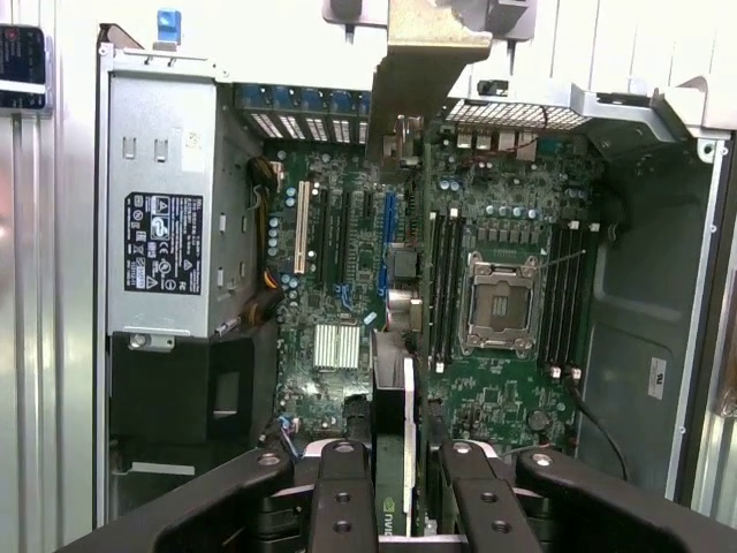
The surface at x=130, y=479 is 13.7 cm above the table.
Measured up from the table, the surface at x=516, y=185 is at 1.6 cm.
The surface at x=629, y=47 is 0.0 cm above the table.
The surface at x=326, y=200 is 1.7 cm above the table.
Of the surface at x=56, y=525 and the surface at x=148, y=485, the surface at x=56, y=525 is lower.
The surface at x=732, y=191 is 16.3 cm above the table.
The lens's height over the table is 45.1 cm.
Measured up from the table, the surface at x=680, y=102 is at 16.1 cm.
